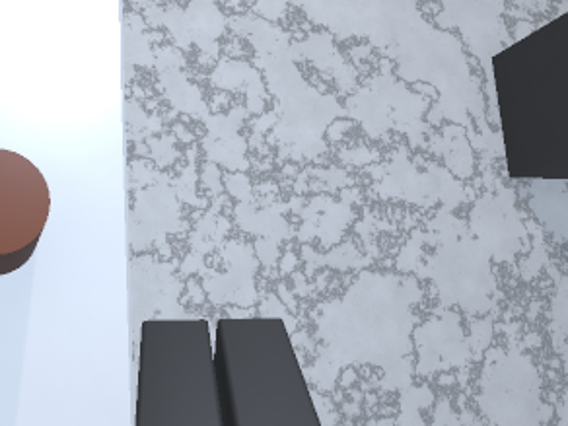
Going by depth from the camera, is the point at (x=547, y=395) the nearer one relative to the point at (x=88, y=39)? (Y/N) N
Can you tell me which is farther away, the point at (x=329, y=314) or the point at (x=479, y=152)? point at (x=479, y=152)
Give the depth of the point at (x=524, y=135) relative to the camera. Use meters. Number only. 1.46
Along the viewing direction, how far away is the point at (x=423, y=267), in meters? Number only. 1.37
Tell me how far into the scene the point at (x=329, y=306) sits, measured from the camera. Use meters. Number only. 1.27
